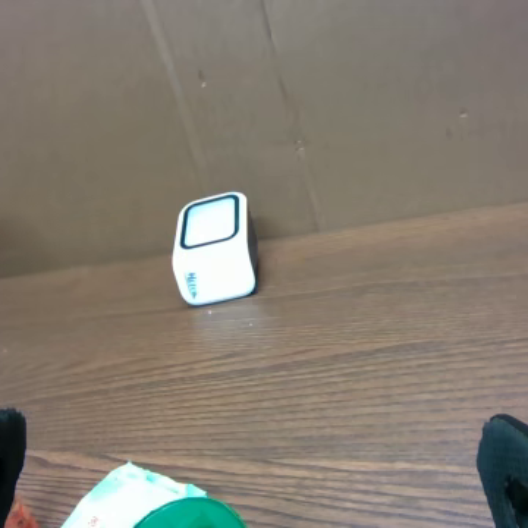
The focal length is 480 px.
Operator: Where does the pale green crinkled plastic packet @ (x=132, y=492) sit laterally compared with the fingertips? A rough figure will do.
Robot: Maybe 7 cm left.
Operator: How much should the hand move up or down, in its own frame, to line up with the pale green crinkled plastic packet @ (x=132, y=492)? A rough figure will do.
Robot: Move the gripper 18 cm down.
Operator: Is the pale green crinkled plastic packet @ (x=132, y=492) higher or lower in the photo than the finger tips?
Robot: In the photo, the pale green crinkled plastic packet @ (x=132, y=492) appears lower than the finger tips.
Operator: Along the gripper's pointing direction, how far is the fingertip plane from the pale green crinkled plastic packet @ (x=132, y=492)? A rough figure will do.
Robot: 13 cm from the fingertips.
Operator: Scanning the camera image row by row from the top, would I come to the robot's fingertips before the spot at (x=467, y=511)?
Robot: Yes.
